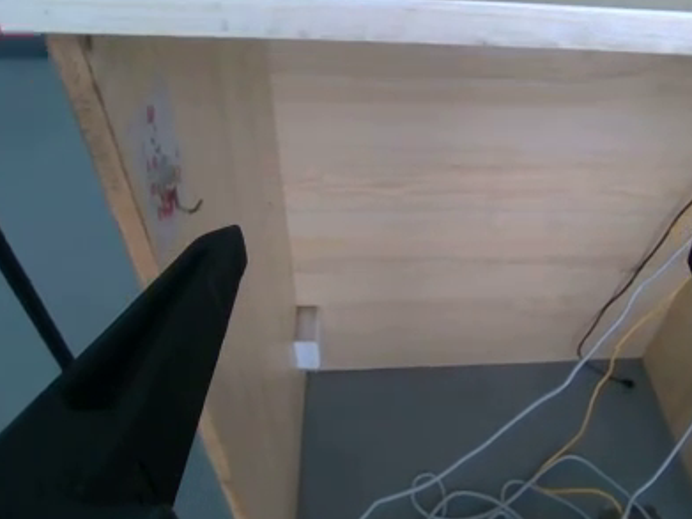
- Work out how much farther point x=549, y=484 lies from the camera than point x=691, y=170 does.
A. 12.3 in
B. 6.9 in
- B.
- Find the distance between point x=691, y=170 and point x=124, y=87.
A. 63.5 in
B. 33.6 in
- B.
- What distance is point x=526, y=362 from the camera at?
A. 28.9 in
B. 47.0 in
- B.
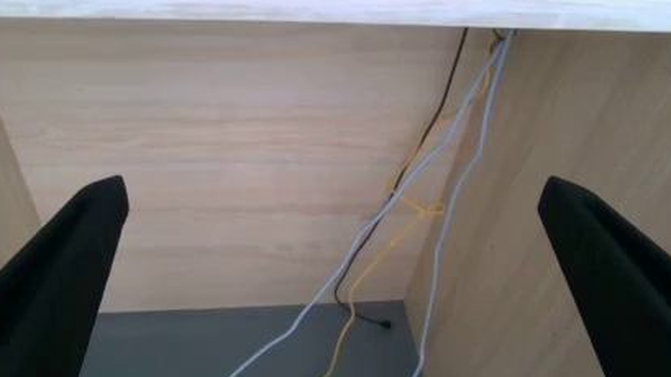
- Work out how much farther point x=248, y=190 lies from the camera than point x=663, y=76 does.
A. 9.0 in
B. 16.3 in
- B.
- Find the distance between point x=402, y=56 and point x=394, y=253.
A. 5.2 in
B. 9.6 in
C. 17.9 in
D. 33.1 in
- C.
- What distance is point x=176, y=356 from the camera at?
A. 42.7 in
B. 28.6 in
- A.
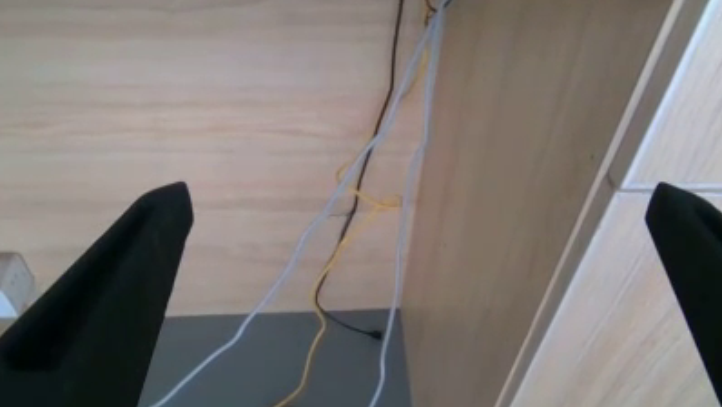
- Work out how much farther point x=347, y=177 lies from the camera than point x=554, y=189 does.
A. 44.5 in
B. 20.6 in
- B.
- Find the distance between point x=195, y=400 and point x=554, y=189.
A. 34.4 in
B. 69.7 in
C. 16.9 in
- A.
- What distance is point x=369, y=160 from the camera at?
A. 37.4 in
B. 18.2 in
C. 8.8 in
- A.
